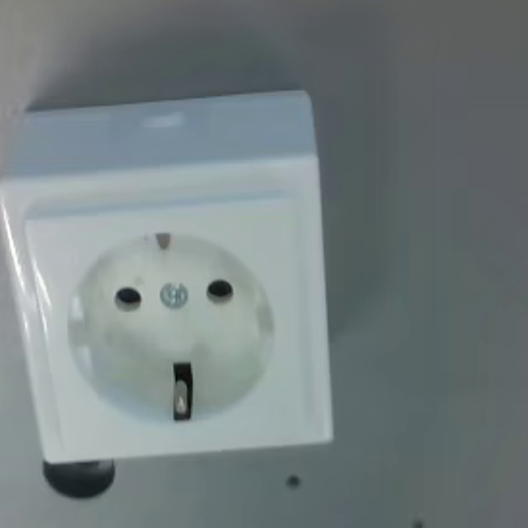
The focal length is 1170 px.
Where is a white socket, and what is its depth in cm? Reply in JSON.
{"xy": [164, 220], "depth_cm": 21.8}
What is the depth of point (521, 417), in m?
0.292
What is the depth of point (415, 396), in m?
0.289
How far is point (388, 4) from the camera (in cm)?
24.7
